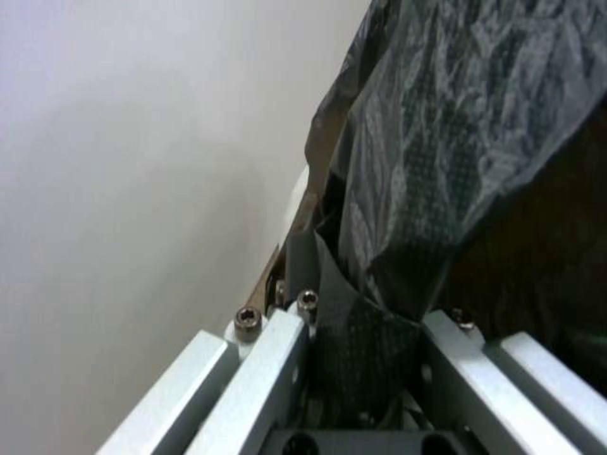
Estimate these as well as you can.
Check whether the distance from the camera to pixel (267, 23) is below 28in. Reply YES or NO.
YES.

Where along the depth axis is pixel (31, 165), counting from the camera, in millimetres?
About 197mm.

